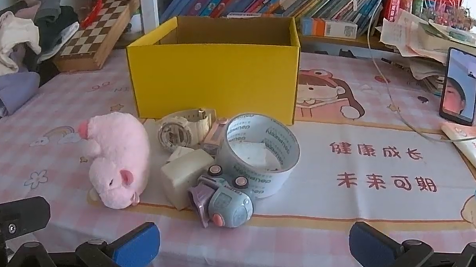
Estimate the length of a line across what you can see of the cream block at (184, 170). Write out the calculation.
Real size ≈ 6.1 cm
Edges: (167, 199), (197, 148)
Size in the image = √((197 − 167)² + (199 − 148)²) = 59 px
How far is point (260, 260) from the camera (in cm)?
24.7
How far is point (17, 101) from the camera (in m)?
0.47
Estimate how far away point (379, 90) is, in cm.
53.4
